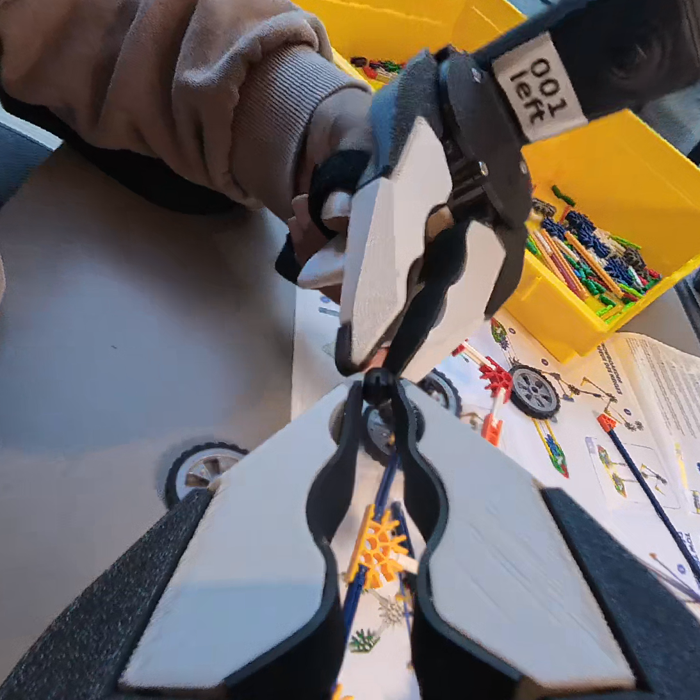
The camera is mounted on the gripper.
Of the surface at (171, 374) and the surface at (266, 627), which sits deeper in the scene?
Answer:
The surface at (171, 374)
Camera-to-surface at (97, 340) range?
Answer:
About 27.0 cm
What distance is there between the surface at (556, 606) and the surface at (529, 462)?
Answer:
About 26.9 cm
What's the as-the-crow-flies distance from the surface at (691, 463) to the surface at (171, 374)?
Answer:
About 37.8 cm
